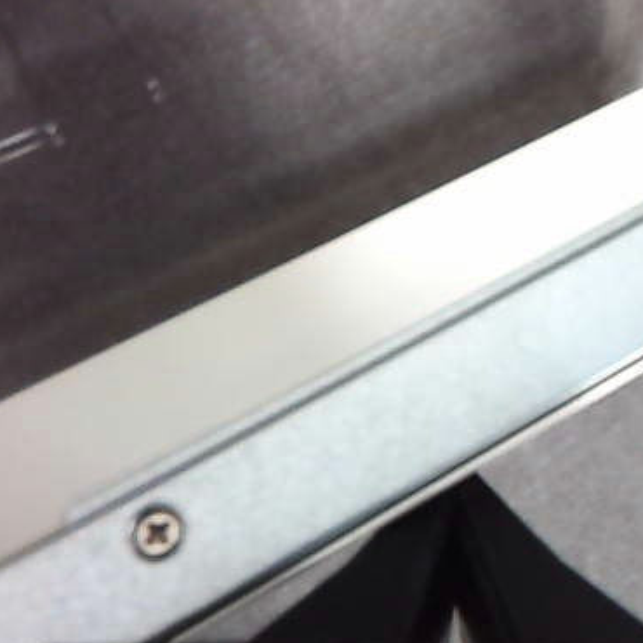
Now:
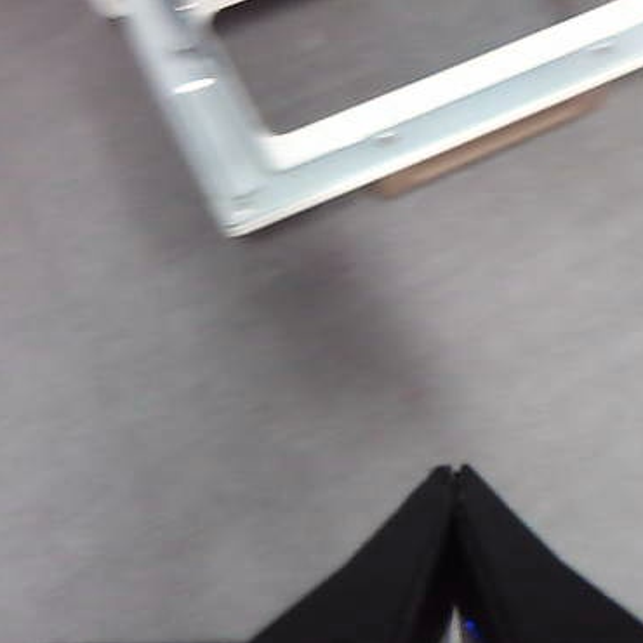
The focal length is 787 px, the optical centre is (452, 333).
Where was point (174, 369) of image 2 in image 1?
out of view
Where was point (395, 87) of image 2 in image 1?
[247, 248]
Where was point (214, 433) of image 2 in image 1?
out of view
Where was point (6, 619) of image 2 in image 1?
out of view
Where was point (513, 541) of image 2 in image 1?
on the gripper
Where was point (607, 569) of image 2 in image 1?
out of view
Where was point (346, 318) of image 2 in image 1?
out of view
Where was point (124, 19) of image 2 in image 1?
out of view
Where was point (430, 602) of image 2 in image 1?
on the gripper
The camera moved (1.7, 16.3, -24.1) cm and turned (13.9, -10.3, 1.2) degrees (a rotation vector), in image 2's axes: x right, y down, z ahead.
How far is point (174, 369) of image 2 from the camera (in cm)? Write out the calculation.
In image 1: out of view, so can't triangulate
Depth ≈ 37.6 cm
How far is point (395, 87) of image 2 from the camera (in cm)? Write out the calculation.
In image 1: (247, 248)
Lens distortion: small
Without the rotation = (247, 248) rotated by (-13.9, 10.3, -1.2) degrees = (393, 443)
Shift in y = 443 - 87 = 356 px
Pixels from centre = 443 - 333 = 110 px
Depth = (focal length × move down - pixels from centre × move ahead) / shift = (787 × 16.3 - 110 × (-24.1)) / 356 = (12828.1 - (-2651)) / 356 = 15479.1 / 356 = 43.5 cm
